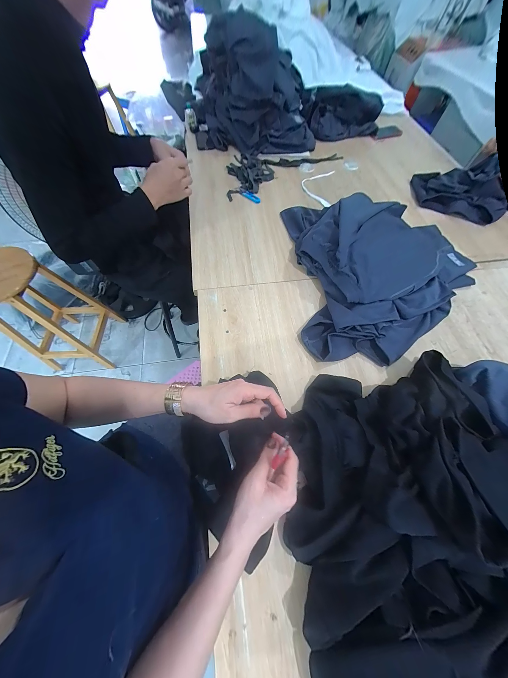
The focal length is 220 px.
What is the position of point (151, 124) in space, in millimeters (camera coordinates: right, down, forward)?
(-554, -1153, 1170)

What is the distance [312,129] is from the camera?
948 mm

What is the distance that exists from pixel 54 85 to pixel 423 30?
2577 millimetres

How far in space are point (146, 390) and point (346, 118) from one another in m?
1.375

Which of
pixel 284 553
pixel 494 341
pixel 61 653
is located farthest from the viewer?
pixel 494 341

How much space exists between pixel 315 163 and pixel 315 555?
4.067ft

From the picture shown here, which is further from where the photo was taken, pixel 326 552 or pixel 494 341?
pixel 494 341

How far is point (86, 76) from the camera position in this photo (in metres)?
0.484

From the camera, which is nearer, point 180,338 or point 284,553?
point 284,553

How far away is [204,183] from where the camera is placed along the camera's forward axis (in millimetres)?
807

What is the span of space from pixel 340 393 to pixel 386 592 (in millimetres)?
283

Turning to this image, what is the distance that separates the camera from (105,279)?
1.451 meters

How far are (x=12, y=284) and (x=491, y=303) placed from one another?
5.133ft

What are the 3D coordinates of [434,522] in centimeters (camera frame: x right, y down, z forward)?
(24.4, 24.8, 29.5)

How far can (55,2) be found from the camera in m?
0.360

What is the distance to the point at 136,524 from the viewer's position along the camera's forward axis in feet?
0.745

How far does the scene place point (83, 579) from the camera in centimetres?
16.2

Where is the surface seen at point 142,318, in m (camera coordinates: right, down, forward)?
(-0.731, -0.136, 1.426)

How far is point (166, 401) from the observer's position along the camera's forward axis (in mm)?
312

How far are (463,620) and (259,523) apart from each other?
29.3 centimetres

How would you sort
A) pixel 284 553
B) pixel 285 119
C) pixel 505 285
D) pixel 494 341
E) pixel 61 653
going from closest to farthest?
1. pixel 61 653
2. pixel 284 553
3. pixel 494 341
4. pixel 505 285
5. pixel 285 119

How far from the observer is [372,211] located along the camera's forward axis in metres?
0.595

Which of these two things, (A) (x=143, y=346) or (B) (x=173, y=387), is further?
(A) (x=143, y=346)
